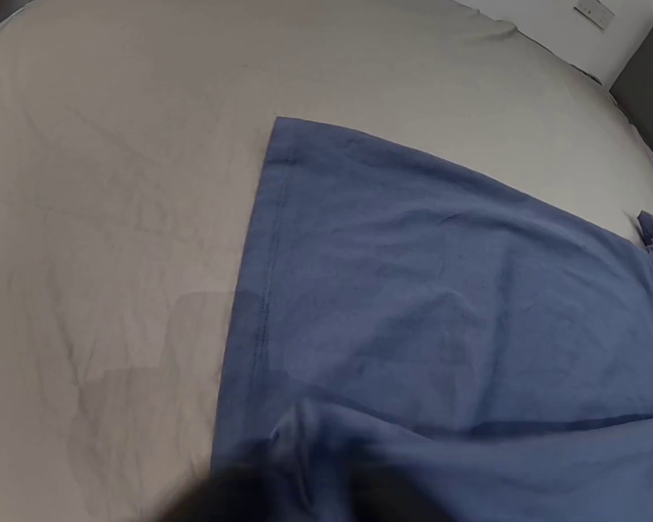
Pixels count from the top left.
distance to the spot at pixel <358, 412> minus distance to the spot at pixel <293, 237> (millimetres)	-42
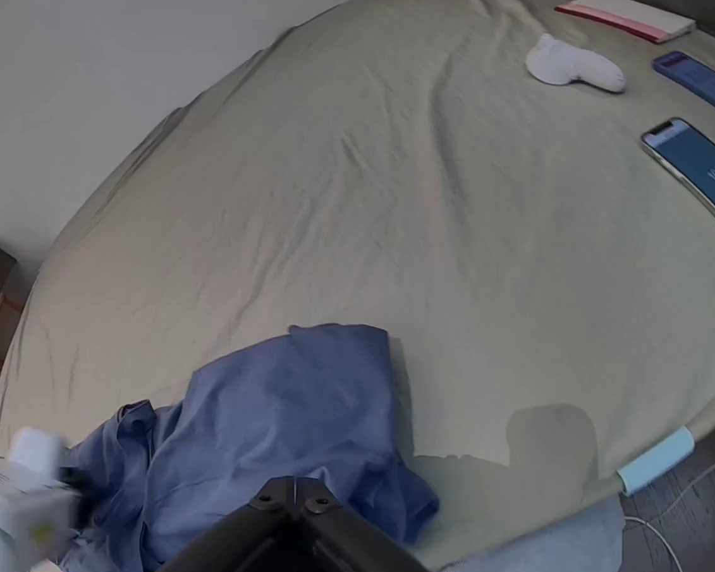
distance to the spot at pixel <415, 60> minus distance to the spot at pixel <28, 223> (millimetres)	-719
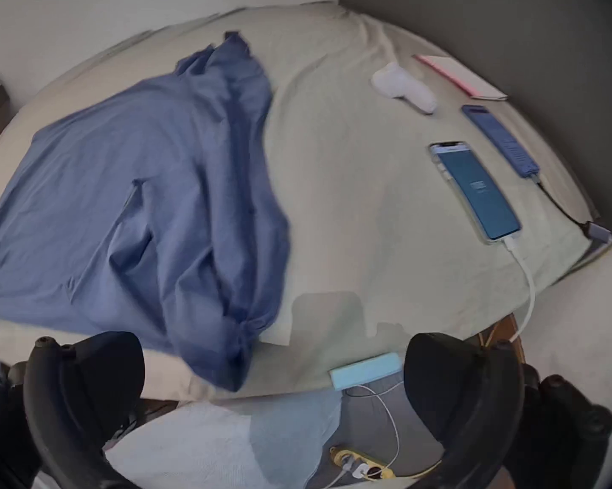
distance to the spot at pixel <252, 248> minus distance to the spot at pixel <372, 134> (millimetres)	-93
